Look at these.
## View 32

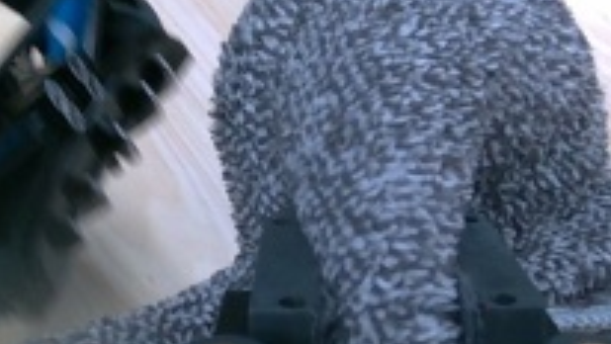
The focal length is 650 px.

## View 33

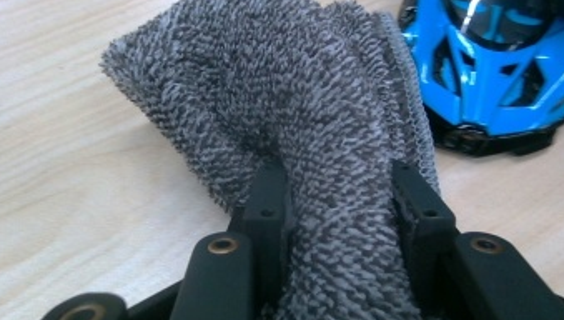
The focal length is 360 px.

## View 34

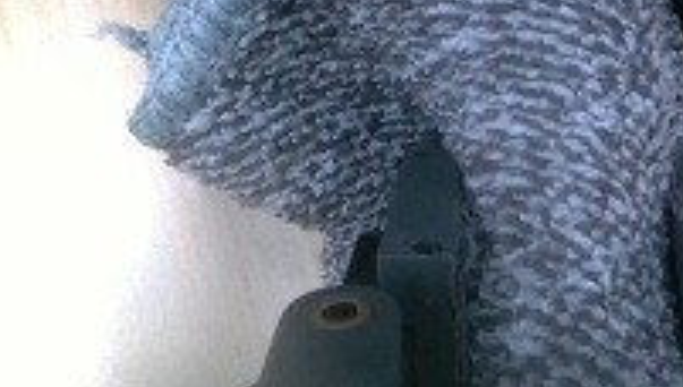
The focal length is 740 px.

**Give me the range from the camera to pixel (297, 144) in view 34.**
0.082 m.

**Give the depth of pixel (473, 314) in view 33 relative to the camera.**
0.056 m.

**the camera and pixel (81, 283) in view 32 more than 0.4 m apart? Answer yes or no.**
No.

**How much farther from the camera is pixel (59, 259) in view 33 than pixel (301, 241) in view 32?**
0.032 m.

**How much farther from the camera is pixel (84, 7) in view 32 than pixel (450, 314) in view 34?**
0.073 m.

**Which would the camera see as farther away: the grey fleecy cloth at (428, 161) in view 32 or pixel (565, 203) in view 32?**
Pixel (565, 203) in view 32.

